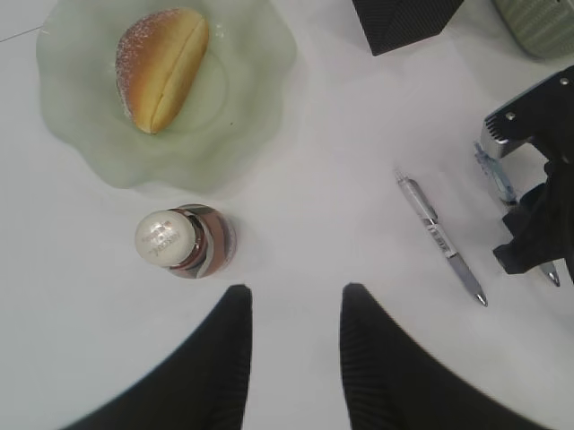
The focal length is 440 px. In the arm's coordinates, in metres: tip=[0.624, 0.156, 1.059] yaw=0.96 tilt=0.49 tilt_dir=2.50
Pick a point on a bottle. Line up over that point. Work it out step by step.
Bottle: pixel (188, 239)
Where the gripper would land: (285, 271)
Error right in the image: about -0.057 m
Error up in the image: about 0.024 m
Image right, in the arm's axes = (cos(yaw), sin(yaw)) = (cos(0.96), sin(0.96)) = (0.574, 0.819)
Image up, in the arm's axes = (-sin(yaw), cos(yaw)) = (-0.819, 0.574)
Move = error right * image right + error up * image up = -0.057 * (0.574, 0.819) + 0.024 * (-0.819, 0.574) = (-0.052, -0.033) m
New position = tip + move = (0.624, 0.156) + (-0.052, -0.033) = (0.572, 0.123) m
Distance to move = sqrt((-0.052)^2 + (-0.033)^2) = 0.062 m
Lined up before the move (within 0.02 m)? 0.062 >= 0.02, so no
